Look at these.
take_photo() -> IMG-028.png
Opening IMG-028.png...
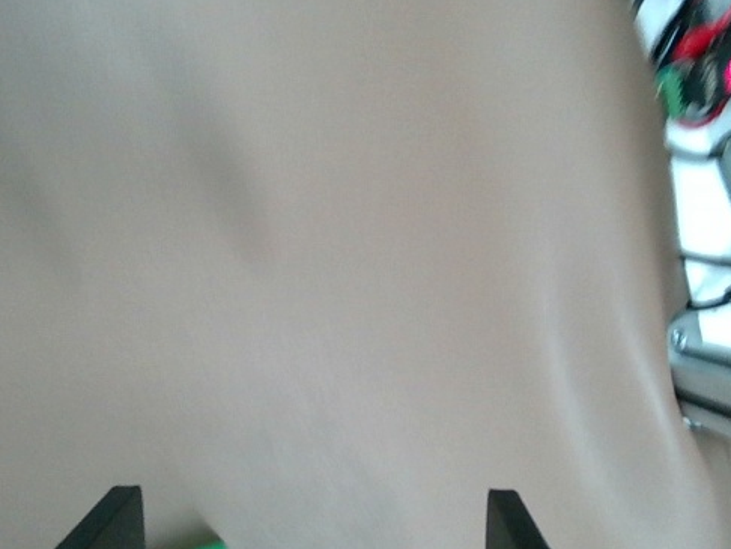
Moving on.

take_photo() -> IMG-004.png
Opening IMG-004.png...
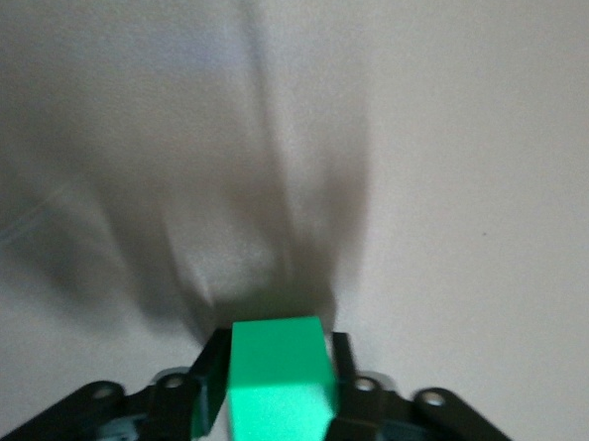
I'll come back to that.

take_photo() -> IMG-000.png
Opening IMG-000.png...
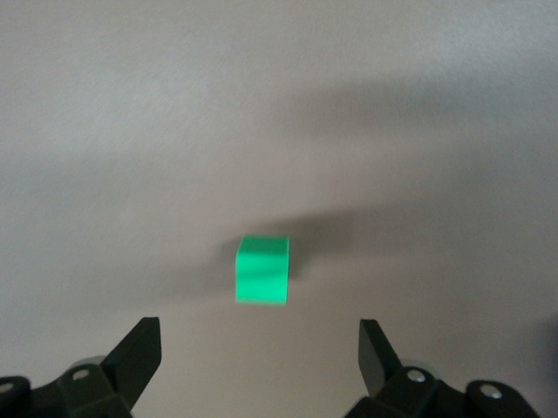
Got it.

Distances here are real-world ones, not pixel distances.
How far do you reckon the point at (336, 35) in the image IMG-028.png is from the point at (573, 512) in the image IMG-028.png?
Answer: 13.0 in
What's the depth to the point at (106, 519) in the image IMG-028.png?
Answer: 5.0 in
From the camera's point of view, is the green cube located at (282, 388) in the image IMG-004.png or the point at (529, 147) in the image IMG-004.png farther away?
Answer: the point at (529, 147) in the image IMG-004.png
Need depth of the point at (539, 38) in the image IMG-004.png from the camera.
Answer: 5.4 in
